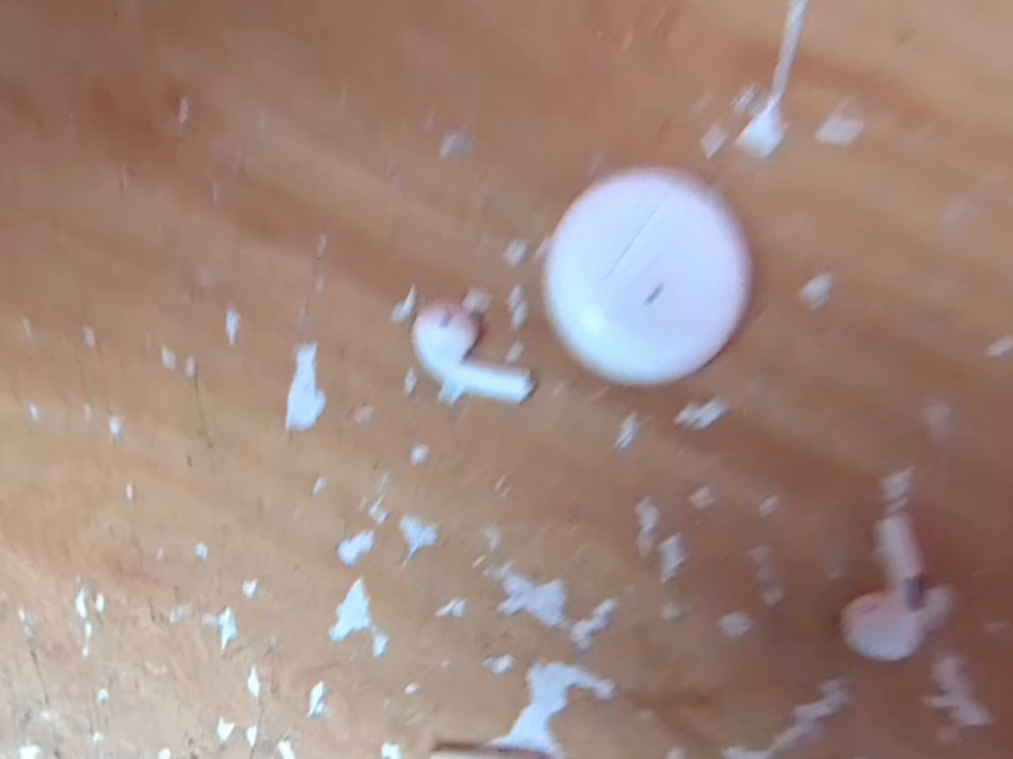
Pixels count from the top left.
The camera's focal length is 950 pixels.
Query: Counting pixel columns from the left edge, does the white disc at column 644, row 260 sit in a higher-numbered column than the white earbud at column 446, row 330?
A) no
B) yes
Result: B)
Query: Pick true or false: the white disc is to the left of the white earbud at column 446, row 330.
A) true
B) false
Result: B)
